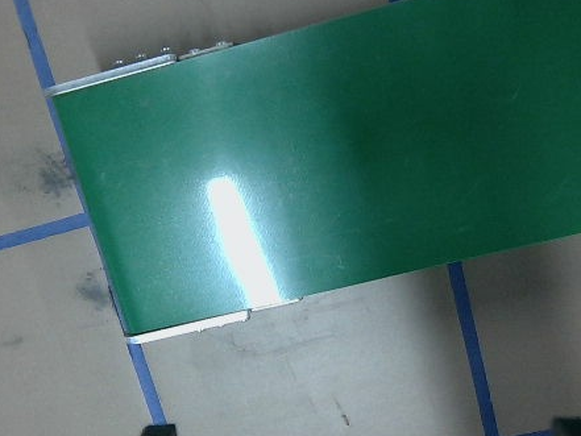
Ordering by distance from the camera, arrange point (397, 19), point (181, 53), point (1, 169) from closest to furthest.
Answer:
point (397, 19) → point (181, 53) → point (1, 169)

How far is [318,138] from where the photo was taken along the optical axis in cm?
34.9

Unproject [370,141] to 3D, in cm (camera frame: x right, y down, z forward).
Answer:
(4.6, -4.4, 34.6)

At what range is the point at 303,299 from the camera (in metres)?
0.440

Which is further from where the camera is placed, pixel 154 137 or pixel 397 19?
pixel 154 137

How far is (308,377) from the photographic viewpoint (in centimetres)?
45.2

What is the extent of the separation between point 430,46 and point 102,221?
217 mm

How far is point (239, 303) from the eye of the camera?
1.216 feet

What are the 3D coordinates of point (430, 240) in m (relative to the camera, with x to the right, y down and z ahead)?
(0.081, 0.013, 0.352)

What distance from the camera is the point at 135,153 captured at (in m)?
0.360

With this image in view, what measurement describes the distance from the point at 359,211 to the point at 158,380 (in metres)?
0.217

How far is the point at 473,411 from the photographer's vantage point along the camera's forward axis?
1.458 feet

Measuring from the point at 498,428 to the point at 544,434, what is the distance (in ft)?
0.111

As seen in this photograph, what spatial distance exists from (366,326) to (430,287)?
5.3 cm

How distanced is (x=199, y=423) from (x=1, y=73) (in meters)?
0.290

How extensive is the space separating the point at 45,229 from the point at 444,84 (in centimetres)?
29.7

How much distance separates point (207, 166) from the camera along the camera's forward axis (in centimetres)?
35.8

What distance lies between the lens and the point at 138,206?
0.366 metres

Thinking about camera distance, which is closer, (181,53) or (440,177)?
(440,177)

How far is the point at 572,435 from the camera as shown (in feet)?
0.434

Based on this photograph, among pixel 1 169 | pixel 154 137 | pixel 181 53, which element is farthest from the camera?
pixel 1 169

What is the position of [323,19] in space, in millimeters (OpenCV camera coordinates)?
(22, -131, 399)

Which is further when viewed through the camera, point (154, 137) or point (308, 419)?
point (308, 419)
